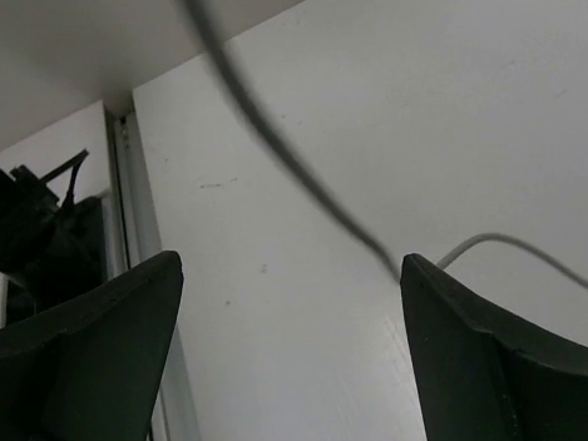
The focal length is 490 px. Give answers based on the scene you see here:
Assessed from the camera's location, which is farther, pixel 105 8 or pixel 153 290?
pixel 105 8

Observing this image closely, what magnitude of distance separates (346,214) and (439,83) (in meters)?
0.174

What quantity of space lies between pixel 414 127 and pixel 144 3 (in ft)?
1.233

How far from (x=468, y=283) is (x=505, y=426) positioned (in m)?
0.287

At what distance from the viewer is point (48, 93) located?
63.6 cm

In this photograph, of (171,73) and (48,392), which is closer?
(48,392)

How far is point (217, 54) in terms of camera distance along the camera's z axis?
656mm

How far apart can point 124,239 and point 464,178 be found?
33.0 centimetres

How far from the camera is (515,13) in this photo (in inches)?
19.72

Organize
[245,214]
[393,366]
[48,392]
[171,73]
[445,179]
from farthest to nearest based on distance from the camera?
[171,73] > [245,214] > [445,179] > [393,366] > [48,392]

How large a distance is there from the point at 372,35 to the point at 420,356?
509 millimetres

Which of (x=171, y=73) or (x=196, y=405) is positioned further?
(x=171, y=73)

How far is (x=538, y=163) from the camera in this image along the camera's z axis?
0.381 m

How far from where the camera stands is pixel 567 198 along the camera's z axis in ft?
1.161

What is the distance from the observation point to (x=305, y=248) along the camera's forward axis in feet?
1.344

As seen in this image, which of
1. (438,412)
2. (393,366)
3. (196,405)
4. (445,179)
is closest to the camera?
(438,412)

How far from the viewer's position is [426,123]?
0.448 metres

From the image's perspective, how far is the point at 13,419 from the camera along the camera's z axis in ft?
0.222

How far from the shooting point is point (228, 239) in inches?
17.53

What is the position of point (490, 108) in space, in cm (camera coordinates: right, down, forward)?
(17.7, -10.1, 43.2)

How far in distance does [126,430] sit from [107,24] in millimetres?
601

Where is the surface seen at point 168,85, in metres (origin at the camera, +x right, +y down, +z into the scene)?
(-0.166, -0.179, 0.649)

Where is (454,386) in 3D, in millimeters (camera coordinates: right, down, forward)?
(31, 32, 95)
